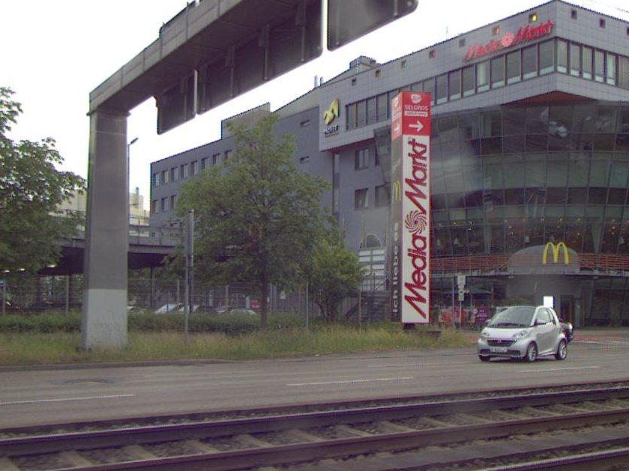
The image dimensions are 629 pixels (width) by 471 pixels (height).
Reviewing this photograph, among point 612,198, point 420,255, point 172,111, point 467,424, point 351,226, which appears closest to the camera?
point 467,424

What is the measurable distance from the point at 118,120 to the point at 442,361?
1071 cm

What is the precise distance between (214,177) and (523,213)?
3457 cm

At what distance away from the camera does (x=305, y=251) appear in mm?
28134

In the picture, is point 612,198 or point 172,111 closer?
point 172,111

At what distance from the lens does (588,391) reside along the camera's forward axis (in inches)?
455

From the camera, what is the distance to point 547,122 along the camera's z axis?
54.4 m

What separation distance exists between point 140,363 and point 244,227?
9063 mm

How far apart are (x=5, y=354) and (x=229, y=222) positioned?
1625 cm

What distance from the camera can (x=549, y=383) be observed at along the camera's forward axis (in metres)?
12.0

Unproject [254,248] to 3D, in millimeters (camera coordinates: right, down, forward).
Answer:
(-2446, 486, 29493)

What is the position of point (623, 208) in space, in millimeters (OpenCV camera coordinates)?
(22198, -1795, 56282)

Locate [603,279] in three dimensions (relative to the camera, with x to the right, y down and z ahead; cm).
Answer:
(2127, 323, 5719)

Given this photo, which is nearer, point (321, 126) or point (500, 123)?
point (500, 123)

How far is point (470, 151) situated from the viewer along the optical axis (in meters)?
56.5

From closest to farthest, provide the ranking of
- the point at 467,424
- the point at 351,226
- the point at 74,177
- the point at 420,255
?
the point at 467,424 → the point at 74,177 → the point at 420,255 → the point at 351,226

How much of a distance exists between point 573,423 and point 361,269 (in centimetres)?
2833

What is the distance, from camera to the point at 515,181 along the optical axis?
55660mm

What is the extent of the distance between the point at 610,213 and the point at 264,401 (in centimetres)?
5301

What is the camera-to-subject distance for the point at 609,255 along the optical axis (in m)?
52.4

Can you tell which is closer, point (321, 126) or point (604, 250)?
point (604, 250)

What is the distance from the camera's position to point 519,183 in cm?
5558

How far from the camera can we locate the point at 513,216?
189 ft
